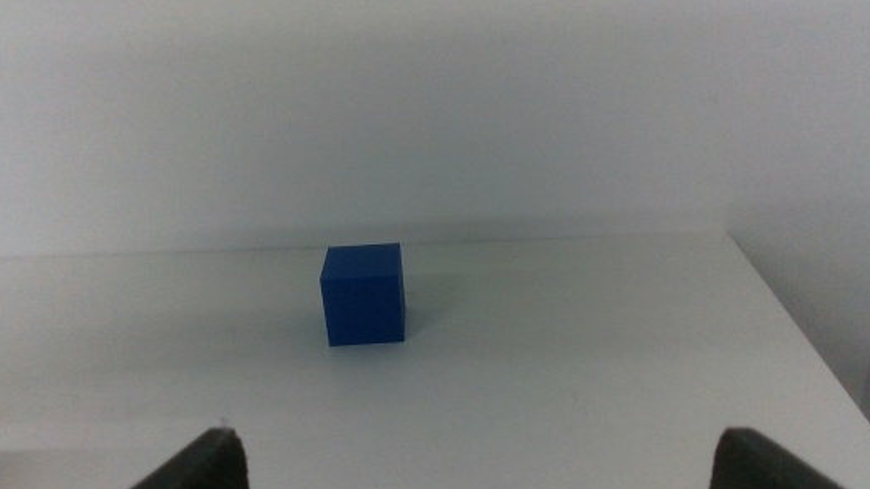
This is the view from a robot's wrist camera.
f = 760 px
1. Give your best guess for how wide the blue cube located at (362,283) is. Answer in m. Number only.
0.052
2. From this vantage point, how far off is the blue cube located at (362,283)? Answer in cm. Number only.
48.5
